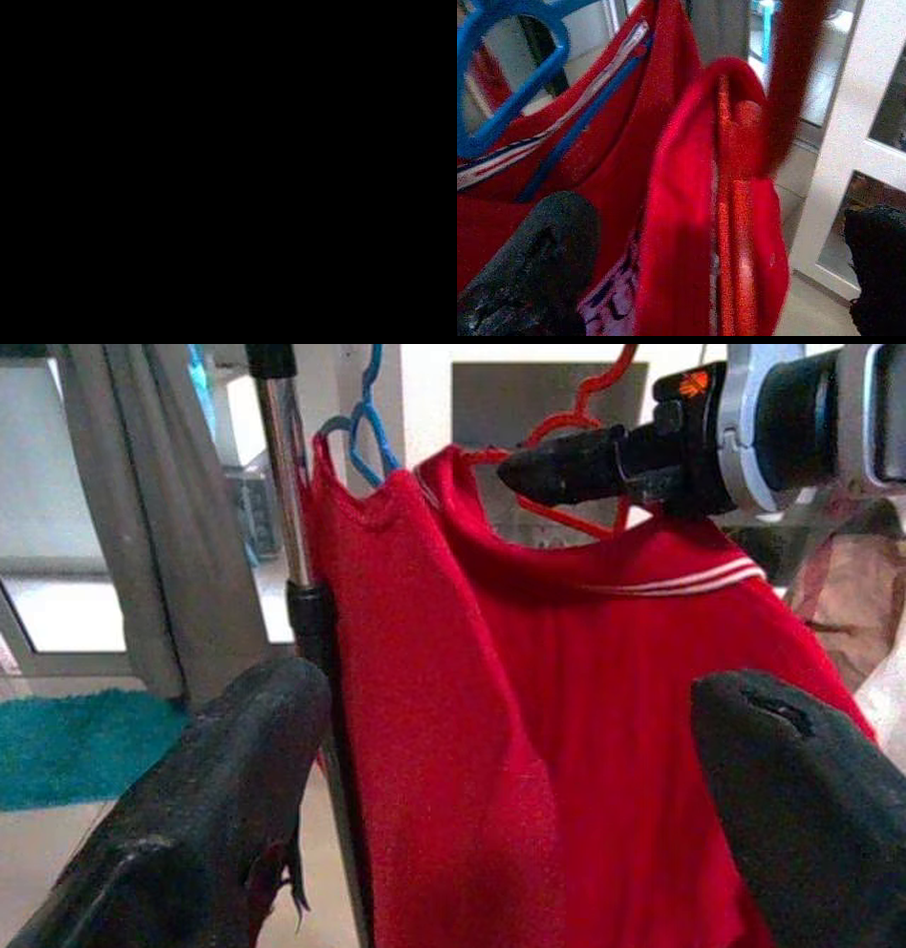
[INFO] Euclidean the surface at 492,289–the surface at 879,37 (centimetres): 50
[INFO] the surface at 492,289 camera distance (centimetres): 6
[INFO] camera-nearest of the surface at 557,133 and the surface at 895,6: surface at 557,133
[INFO] Euclidean distance the surface at 550,140 to the surface at 868,145 (centimetres): 50
[INFO] closer one (the surface at 464,136, the surface at 879,37): surface at 464,136
[INFO] distance from the surface at 895,6 to the surface at 464,136 (centimetres): 45
